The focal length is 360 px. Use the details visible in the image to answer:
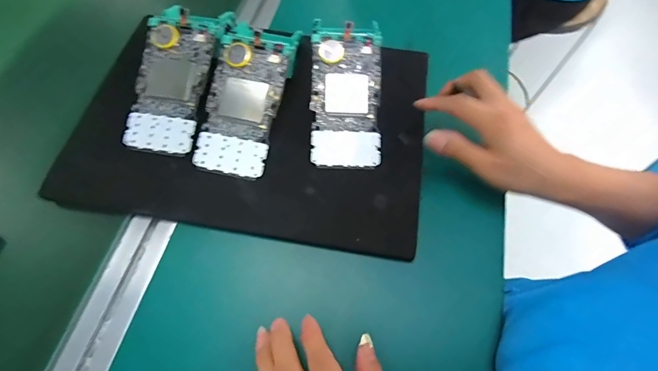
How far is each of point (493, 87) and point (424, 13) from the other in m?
0.417

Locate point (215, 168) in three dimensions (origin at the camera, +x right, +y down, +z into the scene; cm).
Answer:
(-10.7, -1.6, 33.7)

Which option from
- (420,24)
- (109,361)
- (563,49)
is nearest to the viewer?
(109,361)

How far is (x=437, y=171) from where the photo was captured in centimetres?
34.6

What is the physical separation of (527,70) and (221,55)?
1127mm

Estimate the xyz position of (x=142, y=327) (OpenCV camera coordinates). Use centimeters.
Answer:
(-17.2, 13.1, 33.0)

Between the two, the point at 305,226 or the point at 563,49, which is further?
the point at 563,49

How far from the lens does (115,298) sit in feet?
1.009

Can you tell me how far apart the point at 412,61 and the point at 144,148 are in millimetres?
301

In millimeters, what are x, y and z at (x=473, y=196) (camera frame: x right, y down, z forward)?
(137, 10, 338)

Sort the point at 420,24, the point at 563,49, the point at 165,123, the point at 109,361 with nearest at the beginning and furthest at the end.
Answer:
1. the point at 109,361
2. the point at 165,123
3. the point at 420,24
4. the point at 563,49

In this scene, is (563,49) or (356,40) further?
(563,49)

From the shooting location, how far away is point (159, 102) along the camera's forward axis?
0.352m

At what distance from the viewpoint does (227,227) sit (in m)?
0.319

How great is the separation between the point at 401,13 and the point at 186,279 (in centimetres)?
61.0

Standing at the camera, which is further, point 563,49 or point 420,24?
point 563,49

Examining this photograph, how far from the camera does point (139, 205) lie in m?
0.325

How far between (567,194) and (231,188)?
29.5 centimetres

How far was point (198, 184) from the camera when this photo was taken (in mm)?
333

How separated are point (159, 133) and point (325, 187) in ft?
0.559

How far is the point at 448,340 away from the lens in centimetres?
30.2

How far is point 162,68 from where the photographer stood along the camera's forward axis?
357mm

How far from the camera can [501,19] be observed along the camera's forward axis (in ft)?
1.939
